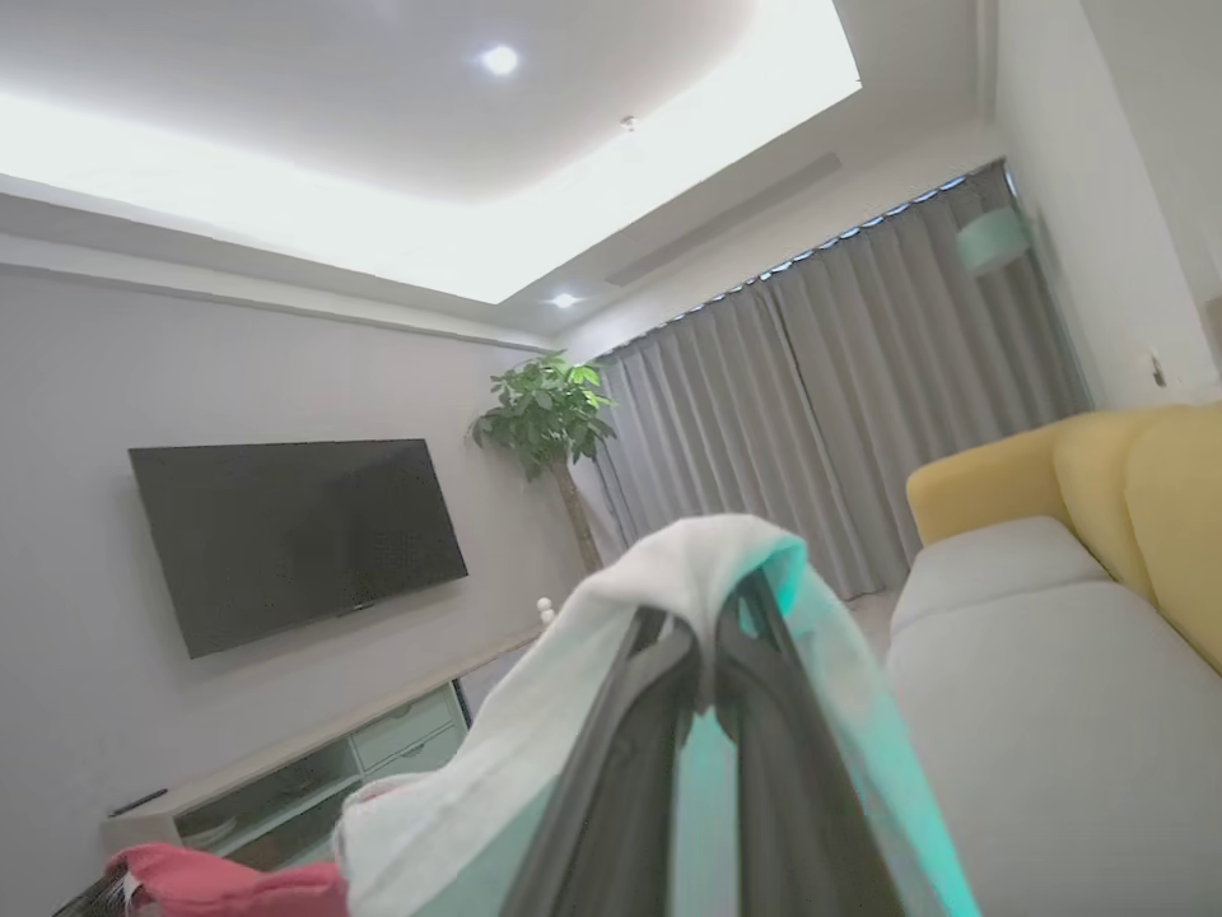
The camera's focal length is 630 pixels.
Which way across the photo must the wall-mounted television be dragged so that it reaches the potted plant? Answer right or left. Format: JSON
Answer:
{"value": "right"}
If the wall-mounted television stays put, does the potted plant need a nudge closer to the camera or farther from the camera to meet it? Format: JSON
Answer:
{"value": "closer"}
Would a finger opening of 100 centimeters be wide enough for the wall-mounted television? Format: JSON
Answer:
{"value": true}
